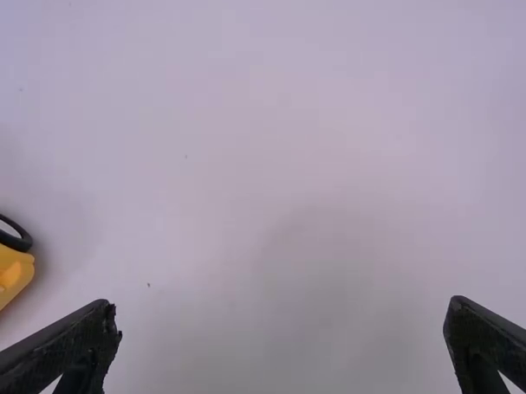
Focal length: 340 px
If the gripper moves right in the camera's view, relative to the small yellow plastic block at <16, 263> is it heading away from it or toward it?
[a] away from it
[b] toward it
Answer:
a
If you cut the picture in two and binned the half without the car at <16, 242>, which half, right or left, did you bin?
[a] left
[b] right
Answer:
b
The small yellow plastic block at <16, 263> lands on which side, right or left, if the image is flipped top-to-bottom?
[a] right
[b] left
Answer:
b
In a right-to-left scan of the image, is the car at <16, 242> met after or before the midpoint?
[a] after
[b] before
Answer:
a
